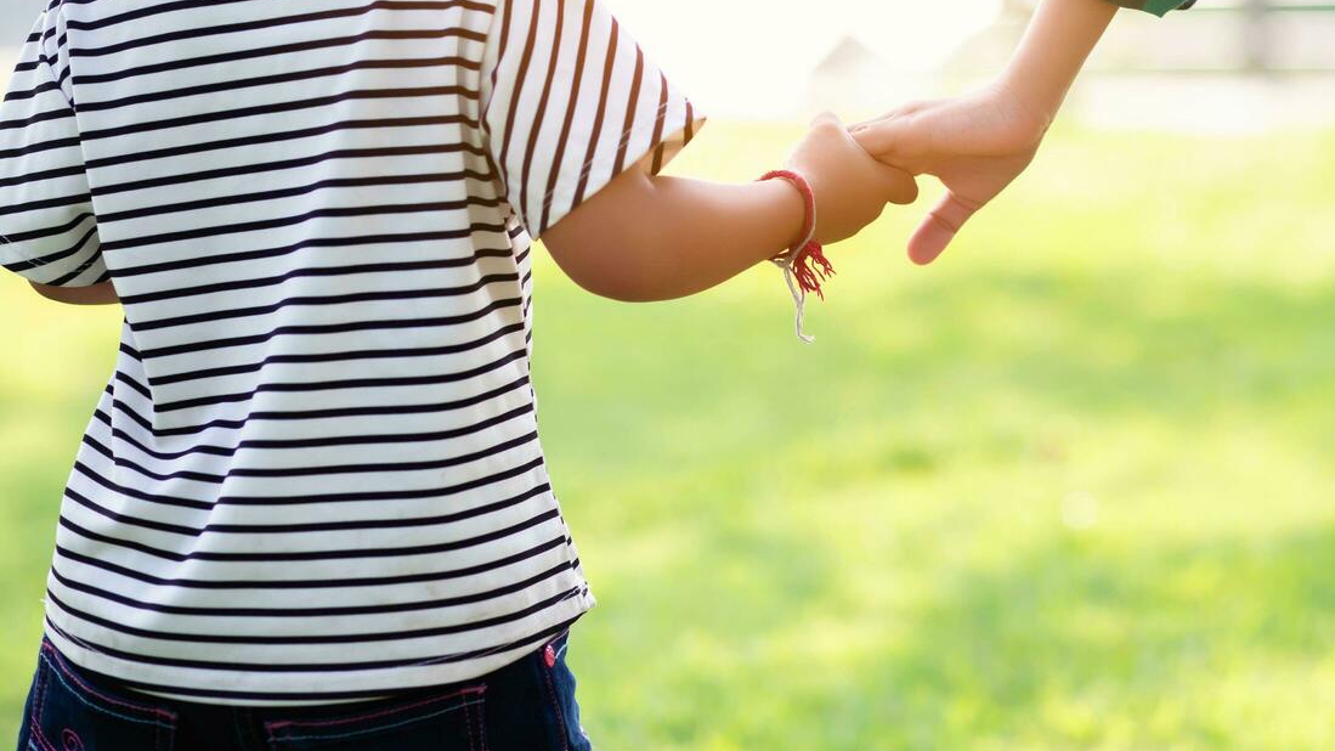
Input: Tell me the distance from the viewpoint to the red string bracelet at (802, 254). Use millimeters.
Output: 1498 millimeters
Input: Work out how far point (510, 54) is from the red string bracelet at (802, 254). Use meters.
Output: 0.220 meters
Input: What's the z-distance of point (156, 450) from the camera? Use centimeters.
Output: 138.3 centimeters
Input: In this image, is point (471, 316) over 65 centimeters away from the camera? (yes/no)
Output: yes
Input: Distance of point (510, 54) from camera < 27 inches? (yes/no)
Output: no
